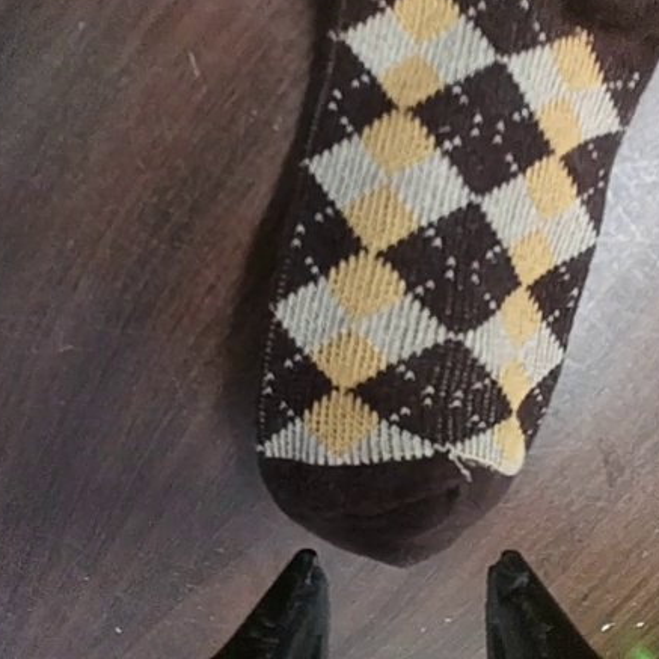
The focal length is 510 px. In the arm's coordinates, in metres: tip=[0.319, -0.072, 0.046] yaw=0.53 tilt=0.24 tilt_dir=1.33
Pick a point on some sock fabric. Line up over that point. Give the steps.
Sock fabric: pixel (490, 59)
Spot straight below the gripper: (398, 538)
Gap right in the picture ≈ 0.022 m
Gap up in the picture ≈ 0.102 m
Picture right, in the arm's axes = (cos(yaw), sin(yaw)) = (cos(0.53), sin(0.53)) = (0.863, 0.506)
Picture up, in the arm's axes = (-sin(yaw), cos(yaw)) = (-0.506, 0.863)
Move = gap right × picture right + gap up × picture up = 0.022 × (0.863, 0.506) + 0.102 × (-0.506, 0.863) = (-0.033, 0.099) m
Target = tip + move = (0.319, -0.072) + (-0.033, 0.099) = (0.286, 0.027) m
Distance to move = √((-0.033)² + 0.099²) = 0.104 m
Lined up before moving (within 0.02 m)? 0.104 ≥ 0.02, so no
